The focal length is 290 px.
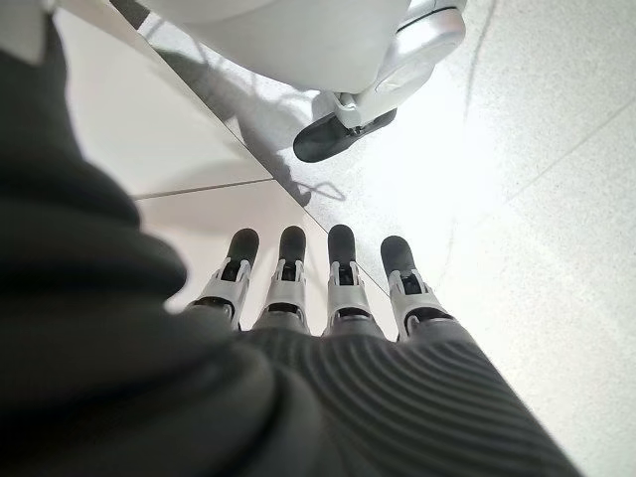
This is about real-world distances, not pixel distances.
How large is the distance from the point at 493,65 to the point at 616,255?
360 millimetres

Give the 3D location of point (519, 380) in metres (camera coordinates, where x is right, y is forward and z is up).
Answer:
(0.403, 0.526, -0.246)

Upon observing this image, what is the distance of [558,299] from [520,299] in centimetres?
5.8

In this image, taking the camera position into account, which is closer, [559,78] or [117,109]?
[117,109]

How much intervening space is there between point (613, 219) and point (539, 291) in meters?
0.15

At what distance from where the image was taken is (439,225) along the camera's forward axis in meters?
0.51

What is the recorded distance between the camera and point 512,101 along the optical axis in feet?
1.49

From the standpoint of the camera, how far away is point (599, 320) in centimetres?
48.3

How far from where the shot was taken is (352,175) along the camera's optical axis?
0.52 meters

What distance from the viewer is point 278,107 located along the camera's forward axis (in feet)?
1.66

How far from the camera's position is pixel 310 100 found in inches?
19.67

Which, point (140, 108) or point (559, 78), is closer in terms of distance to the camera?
point (140, 108)

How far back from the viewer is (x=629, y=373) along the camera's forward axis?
1.578ft

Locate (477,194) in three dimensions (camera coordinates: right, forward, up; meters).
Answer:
(0.304, 0.489, 0.079)

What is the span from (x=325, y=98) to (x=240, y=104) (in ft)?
0.48

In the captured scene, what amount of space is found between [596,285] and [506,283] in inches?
5.30

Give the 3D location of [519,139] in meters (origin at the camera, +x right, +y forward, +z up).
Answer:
(0.354, 0.462, 0.161)

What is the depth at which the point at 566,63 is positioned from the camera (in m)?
0.43

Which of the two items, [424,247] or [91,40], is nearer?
[91,40]

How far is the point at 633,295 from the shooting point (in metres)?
0.46

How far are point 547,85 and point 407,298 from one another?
549mm
